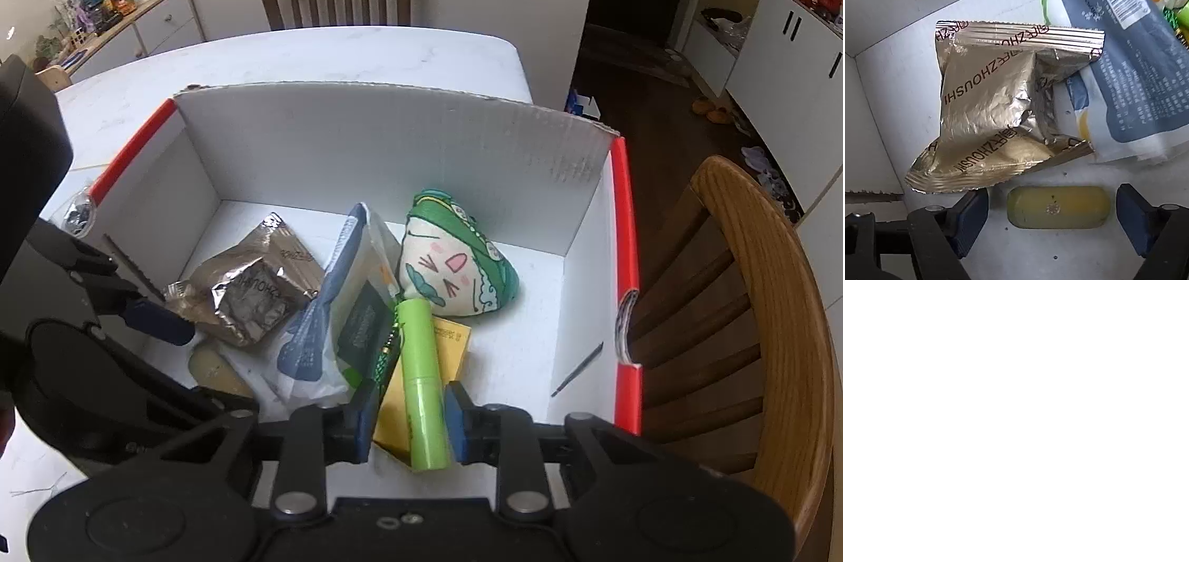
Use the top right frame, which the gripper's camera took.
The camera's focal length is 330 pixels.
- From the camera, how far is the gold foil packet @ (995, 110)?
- 0.140 m, roughly.
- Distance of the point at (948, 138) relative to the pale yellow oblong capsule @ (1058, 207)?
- Approximately 0.063 m.
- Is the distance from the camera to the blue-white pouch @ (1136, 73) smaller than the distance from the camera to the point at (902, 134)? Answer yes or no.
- Yes
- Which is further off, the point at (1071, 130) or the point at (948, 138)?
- The point at (1071, 130) is deeper.
